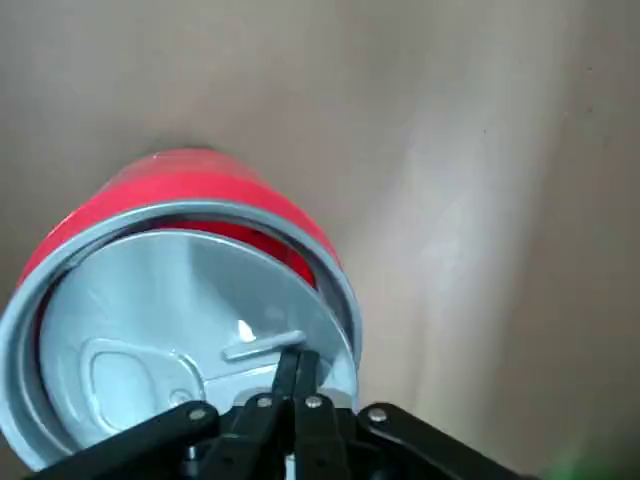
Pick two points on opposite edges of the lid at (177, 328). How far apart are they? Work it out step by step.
Physical size ~ 11.6 cm
Edge pixels: (40, 350), (326, 306)
Size in the image = sqrt((326 - 40)**2 + (350 - 306)**2) = 289 px
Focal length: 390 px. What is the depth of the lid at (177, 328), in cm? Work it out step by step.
Distance = focal length * physical size / size in the image = 390 * 11.6 / 289 = 15.7 cm
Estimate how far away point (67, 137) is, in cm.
32.1
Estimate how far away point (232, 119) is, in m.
0.36
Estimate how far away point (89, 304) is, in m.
0.15
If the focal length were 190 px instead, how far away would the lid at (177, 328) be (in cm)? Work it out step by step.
Distance = focal length * physical size / size in the image = 190 * 11.6 / 289 = 7.6 cm
